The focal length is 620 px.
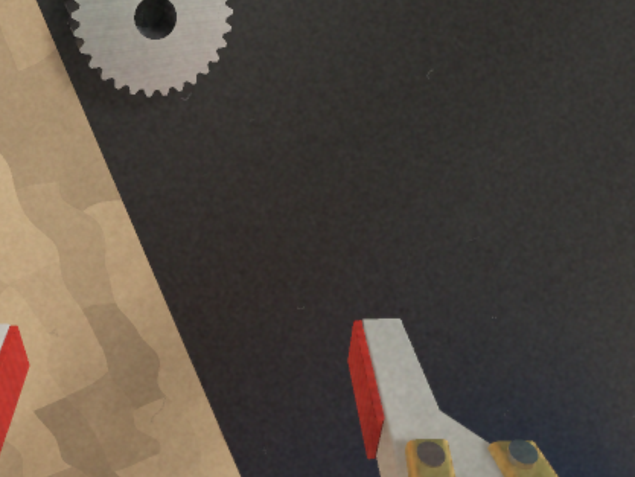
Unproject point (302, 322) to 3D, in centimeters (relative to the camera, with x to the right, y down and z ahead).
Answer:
(-0.8, 3.9, 29.2)

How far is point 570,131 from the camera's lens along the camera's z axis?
0.304 m

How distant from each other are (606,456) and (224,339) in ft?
1.347

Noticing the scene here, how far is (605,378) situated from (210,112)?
1.230ft

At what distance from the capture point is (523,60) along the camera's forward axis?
267mm

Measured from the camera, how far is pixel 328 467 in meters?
0.369

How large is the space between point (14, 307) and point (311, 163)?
0.125m

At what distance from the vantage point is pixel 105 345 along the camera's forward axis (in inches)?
9.69

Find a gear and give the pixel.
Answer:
(162,41)

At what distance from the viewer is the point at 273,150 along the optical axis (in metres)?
0.233

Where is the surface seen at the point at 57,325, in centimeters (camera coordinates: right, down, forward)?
(-10.1, 3.4, 23.0)

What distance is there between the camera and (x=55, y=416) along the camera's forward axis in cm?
25.4

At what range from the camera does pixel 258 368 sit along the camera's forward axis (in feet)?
0.969

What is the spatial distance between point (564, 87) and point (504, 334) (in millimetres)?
151

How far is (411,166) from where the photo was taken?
0.888ft
